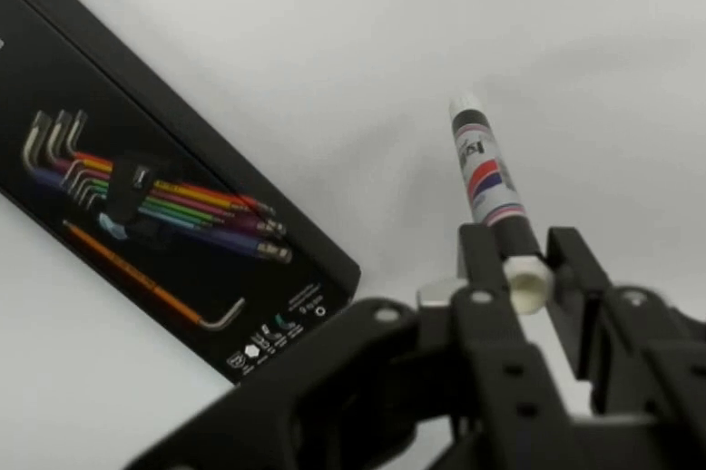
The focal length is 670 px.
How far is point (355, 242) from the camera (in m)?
0.382
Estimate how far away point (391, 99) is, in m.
0.347
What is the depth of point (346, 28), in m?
0.333
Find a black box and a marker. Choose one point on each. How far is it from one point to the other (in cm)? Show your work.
Black box: pixel (14, 76), depth ≈ 31.7 cm
Marker: pixel (498, 210), depth ≈ 18.2 cm
Difference across the image ≈ 22.0 cm
Depth difference = 31.7 − 18.2 = 13.5 cm
Straight-line distance = √(difference across the image² + depth difference²) = √(22.0² + 13.5²) = 25.8 cm
